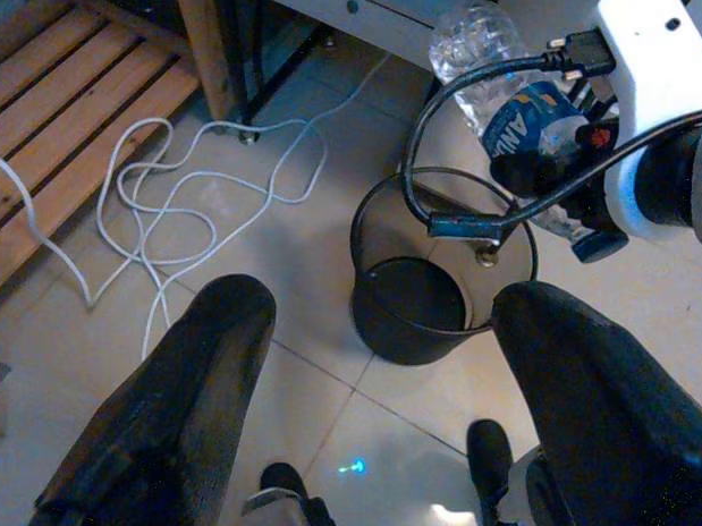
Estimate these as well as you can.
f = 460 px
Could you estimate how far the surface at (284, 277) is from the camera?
about 83.3 centimeters
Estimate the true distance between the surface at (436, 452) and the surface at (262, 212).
about 52.1 centimeters
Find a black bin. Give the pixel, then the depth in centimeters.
(438, 270), 83.6 centimeters
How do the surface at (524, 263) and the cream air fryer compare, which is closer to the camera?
not in frame
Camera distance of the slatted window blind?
no slatted window blind in view
